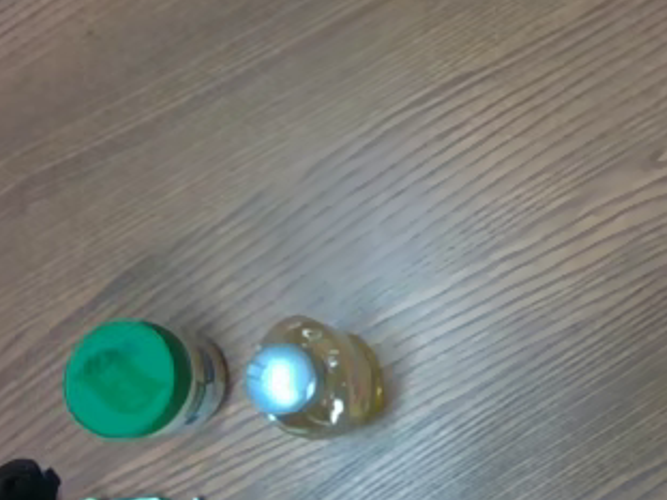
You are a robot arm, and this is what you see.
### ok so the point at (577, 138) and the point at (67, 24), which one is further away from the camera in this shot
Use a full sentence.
In terms of distance to the camera, between the point at (577, 138) and the point at (67, 24) the larger belongs to the point at (67, 24).

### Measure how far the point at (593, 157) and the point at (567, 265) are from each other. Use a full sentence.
Measured in 3D, the distance from the point at (593, 157) to the point at (567, 265) is 7.7 cm.

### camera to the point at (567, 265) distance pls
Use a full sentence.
The depth of the point at (567, 265) is 44.8 cm.

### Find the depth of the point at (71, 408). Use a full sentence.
The camera's distance to the point at (71, 408) comes out to 40.8 cm.

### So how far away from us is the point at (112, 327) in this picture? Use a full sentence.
In this image, the depth of the point at (112, 327) is roughly 41.3 cm.

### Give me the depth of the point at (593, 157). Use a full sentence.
The range from the camera to the point at (593, 157) is 45.8 cm.

